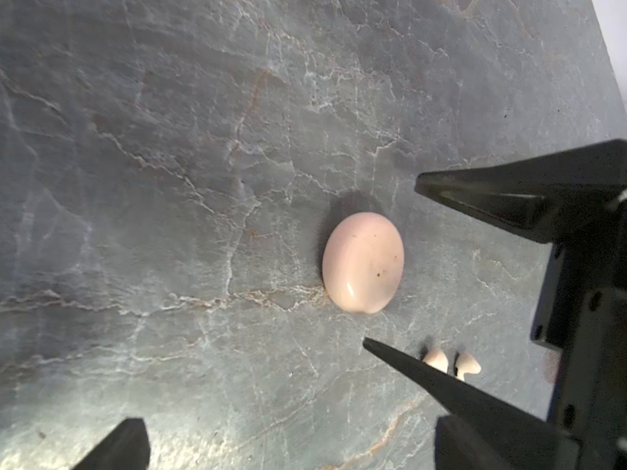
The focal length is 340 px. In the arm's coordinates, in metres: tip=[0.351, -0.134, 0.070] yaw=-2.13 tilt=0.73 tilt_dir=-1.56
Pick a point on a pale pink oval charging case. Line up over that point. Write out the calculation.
Pale pink oval charging case: at (364, 247)
Going straight down, the gripper lands at: (195, 367)
Gap right in the picture ~ 0.076 m
Gap up in the picture ~ 0.043 m
Picture right, in the arm's axes = (cos(yaw), sin(yaw)) = (cos(-2.13), sin(-2.13)) = (-0.531, -0.848)
Picture up, in the arm's axes = (-sin(yaw), cos(yaw)) = (0.848, -0.531)
Move = gap right * picture right + gap up * picture up = 0.076 * (-0.531, -0.848) + 0.043 * (0.848, -0.531) = (-0.004, -0.087) m
Target = tip + move = (0.351, -0.134) + (-0.004, -0.087) = (0.347, -0.221) m
Length of the move = sqrt((-0.004)**2 + (-0.087)**2) = 0.087 m
Lined up before moving (within 0.02 m)? 0.087 >= 0.02, so no
